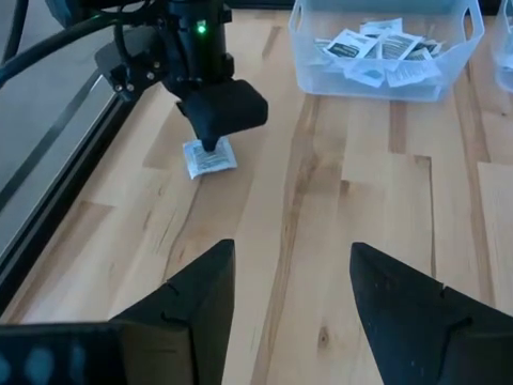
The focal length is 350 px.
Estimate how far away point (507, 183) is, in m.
0.328
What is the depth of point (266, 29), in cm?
51.9
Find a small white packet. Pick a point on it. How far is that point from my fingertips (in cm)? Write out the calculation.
Where the fingertips would meet: at (296, 256), depth ≈ 11.0 cm
Small white packet: at (208, 158), depth ≈ 37.7 cm
Ahead = object depth − fingertip depth = 37.7 − 11.0 = 26.7 cm
Right of the fingertips ≈ -7.1 cm
Down from the fingertips ≈ -5.9 cm
Straight-line distance = √(ahead² + right² + down²) = √(26.7² + (-7.1)² + (-5.9)²) = 28.3 cm
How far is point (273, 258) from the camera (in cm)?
30.9
